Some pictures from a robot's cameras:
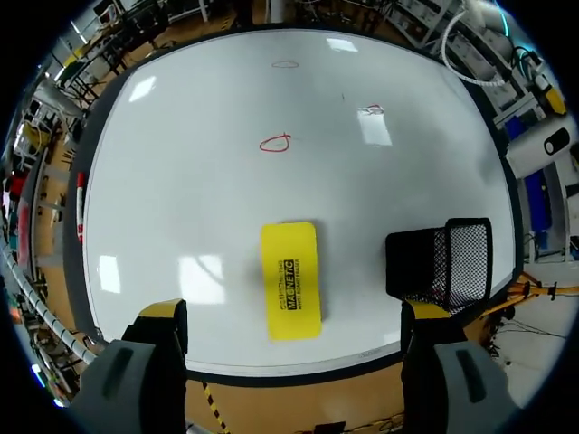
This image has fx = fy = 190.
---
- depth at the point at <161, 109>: 20.8 cm
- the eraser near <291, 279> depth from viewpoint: 16.0 cm
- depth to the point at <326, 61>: 23.2 cm
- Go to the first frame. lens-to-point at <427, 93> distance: 23.8 cm
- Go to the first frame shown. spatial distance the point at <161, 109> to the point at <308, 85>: 23.0 cm
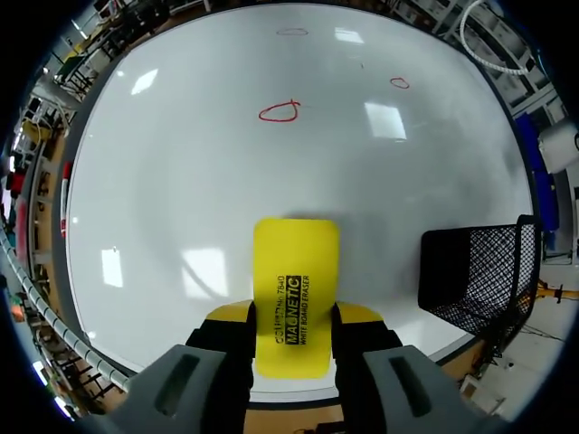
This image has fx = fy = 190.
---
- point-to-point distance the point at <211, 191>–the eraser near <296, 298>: 10.2 cm
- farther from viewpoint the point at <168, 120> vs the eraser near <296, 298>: The point at <168, 120>
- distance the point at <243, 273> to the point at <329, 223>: 7.5 cm
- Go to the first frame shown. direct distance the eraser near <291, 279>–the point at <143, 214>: 19.9 cm
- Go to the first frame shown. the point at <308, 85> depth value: 22.1 cm
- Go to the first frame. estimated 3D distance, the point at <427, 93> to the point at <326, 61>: 20.6 cm
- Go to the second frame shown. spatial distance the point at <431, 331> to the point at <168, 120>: 34.4 cm
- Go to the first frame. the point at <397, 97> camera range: 22.9 cm
